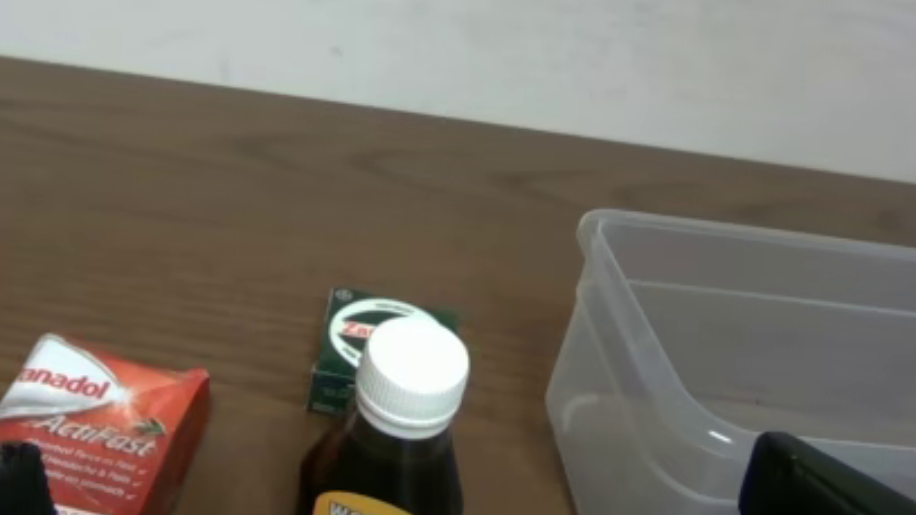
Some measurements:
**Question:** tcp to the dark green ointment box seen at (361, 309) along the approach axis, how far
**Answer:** 219 millimetres.

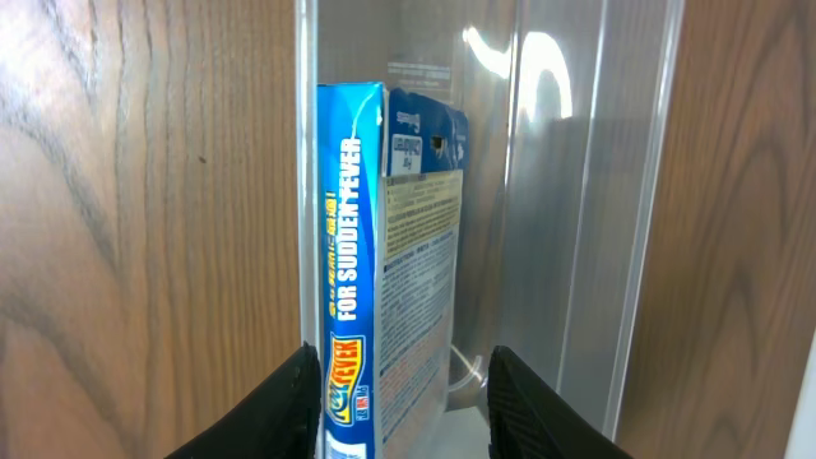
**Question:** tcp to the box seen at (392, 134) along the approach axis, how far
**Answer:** 61 millimetres.

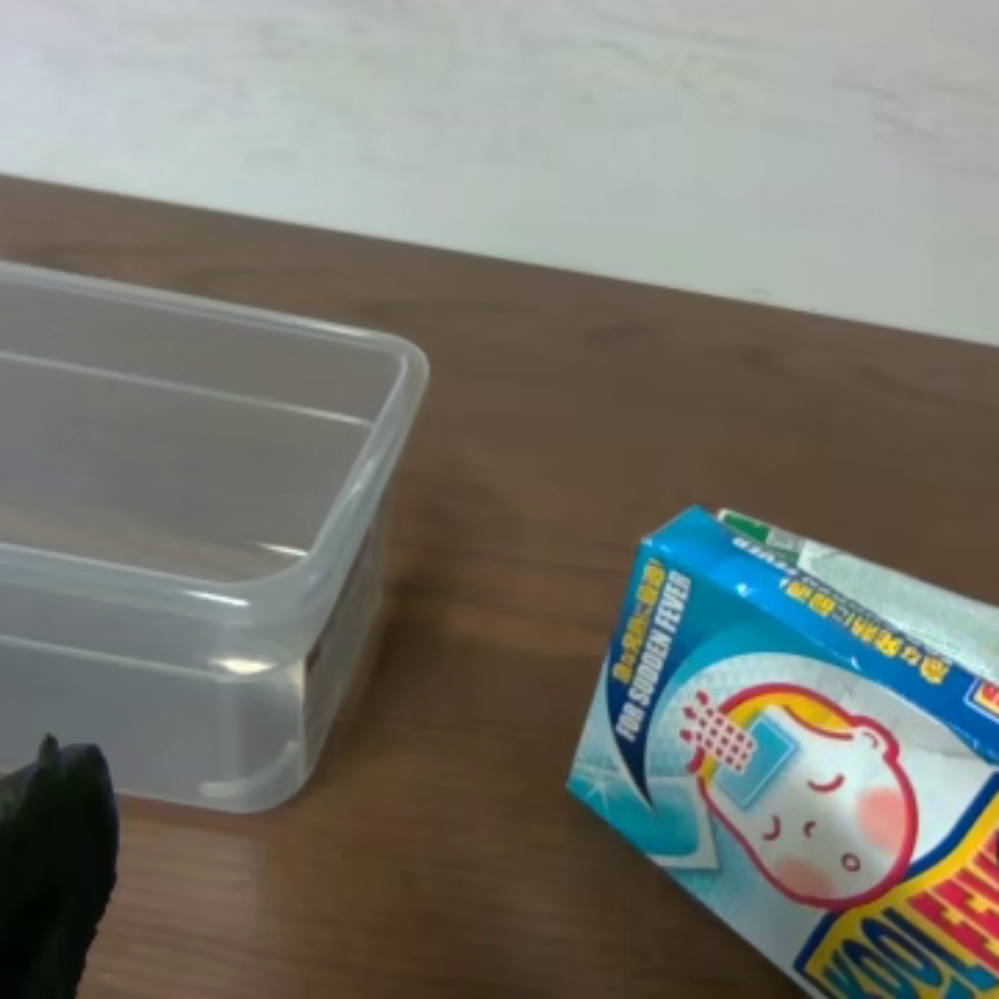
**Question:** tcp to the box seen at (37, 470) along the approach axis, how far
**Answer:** 229 millimetres.

